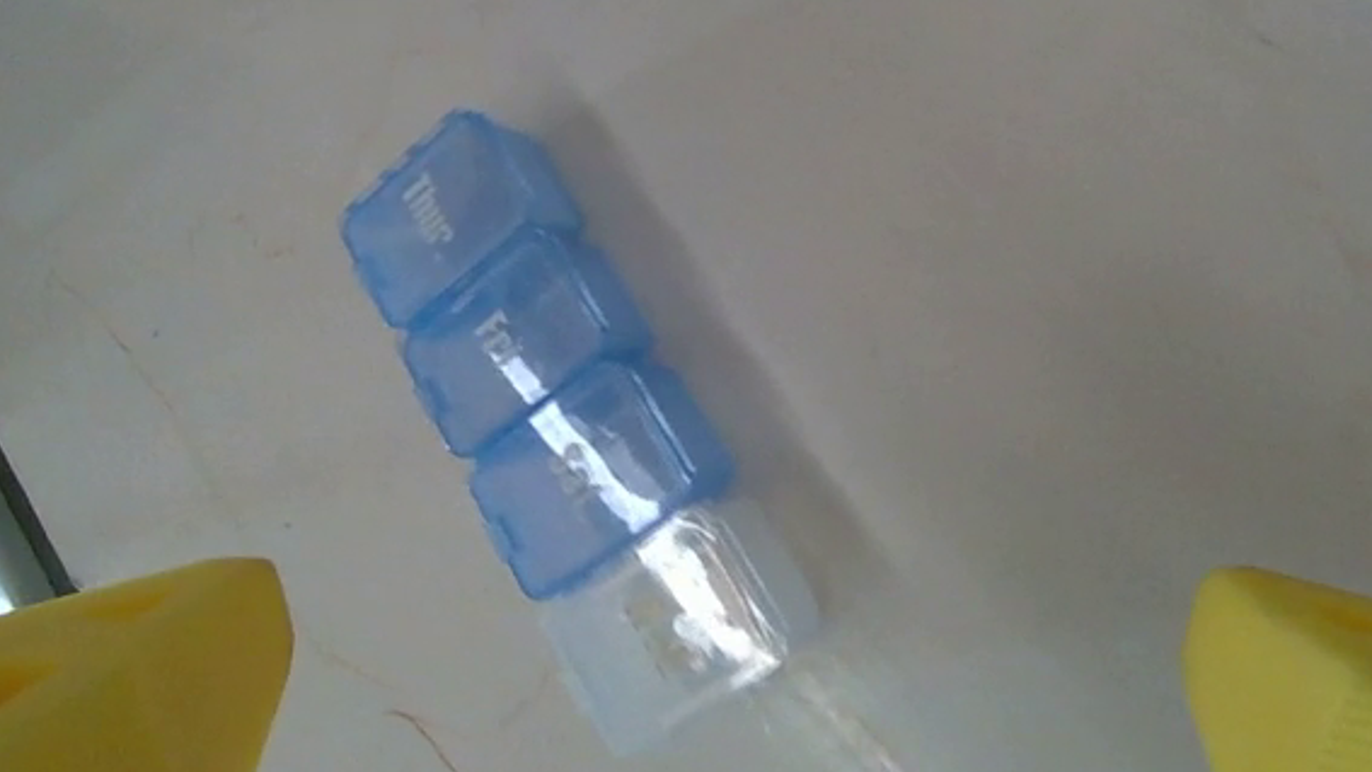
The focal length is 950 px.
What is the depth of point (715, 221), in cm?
17.8
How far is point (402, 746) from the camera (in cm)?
19.7
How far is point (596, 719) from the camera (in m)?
0.159
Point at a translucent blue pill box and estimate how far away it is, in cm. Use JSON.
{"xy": [620, 448], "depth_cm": 16.1}
